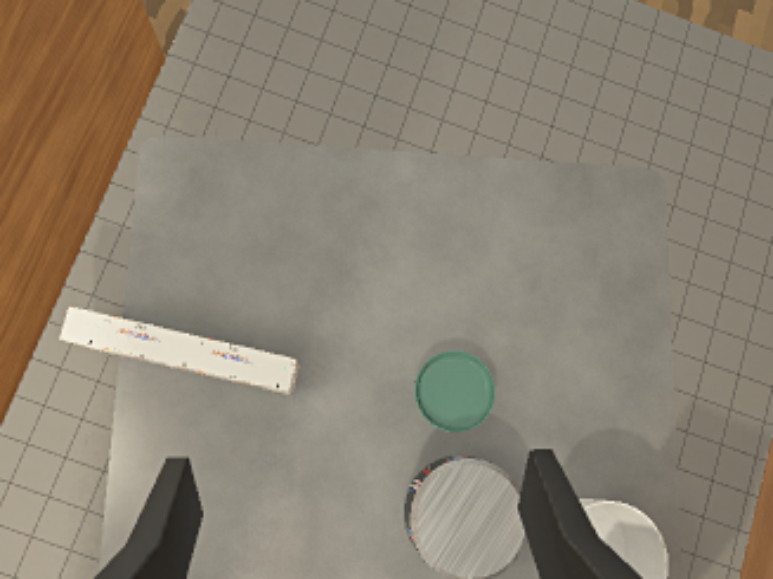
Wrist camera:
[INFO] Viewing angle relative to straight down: 15°
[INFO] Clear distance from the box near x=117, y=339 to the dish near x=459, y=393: 9 centimetres
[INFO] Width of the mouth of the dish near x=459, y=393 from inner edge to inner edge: 6 centimetres
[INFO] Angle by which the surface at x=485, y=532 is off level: 0°
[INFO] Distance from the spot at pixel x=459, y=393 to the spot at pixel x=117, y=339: 25 centimetres
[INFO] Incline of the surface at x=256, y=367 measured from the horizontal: 1°
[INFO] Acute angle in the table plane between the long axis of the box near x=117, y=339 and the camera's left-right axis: 12°
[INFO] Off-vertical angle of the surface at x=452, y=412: 89°
